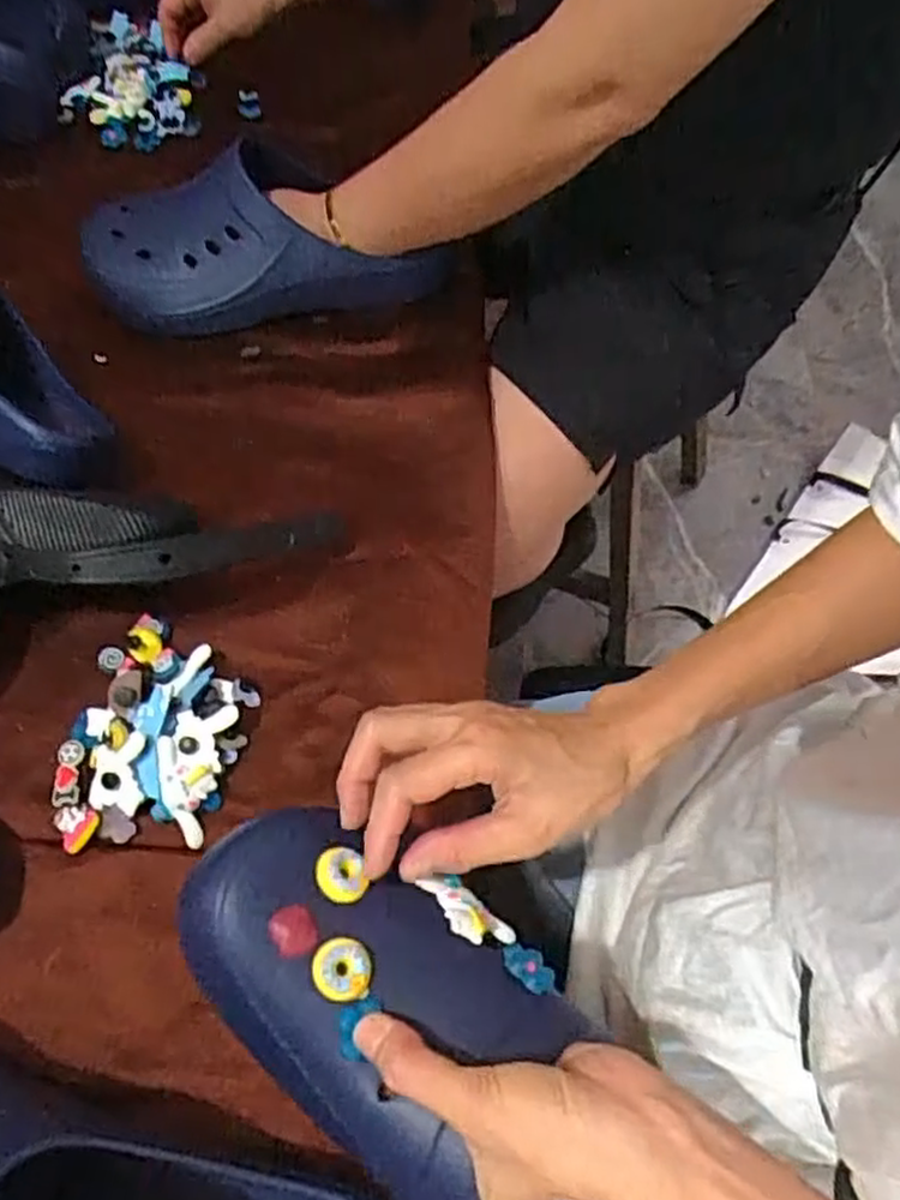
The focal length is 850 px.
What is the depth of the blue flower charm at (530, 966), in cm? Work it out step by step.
Opposite edges: (505, 946), (557, 992)
Real size ~ 3.2 cm
Size in pixels = sqrt((557 - 505)**2 + (992 - 946)**2) = 69 px
Depth = focal length * real size / size in pixels = 850 * 3.2 / 69 = 39.4 cm
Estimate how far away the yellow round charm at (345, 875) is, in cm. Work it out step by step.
Opposite edges: (341, 846), (341, 904)
Real size ~ 2.6 cm
Size in pixels = 904 - 846 = 58 px
Depth = focal length * real size / size in pixels = 850 * 2.6 / 58 = 38.1 cm
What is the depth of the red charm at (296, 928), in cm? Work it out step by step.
Opposite edges: (293, 904), (293, 959)
Real size ~ 2.3 cm
Size in pixels = 959 - 904 = 55 px
Depth = focal length * real size / size in pixels = 850 * 2.3 / 55 = 35.5 cm
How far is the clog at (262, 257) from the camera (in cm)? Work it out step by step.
Opposite edges: (106, 304), (449, 245)
Real size ~ 27.5 cm
Size in pixels = sqrt((449 - 106)**2 + (304 - 245)**2) = 348 px
Depth = focal length * real size / size in pixels = 850 * 27.5 / 348 = 67.2 cm
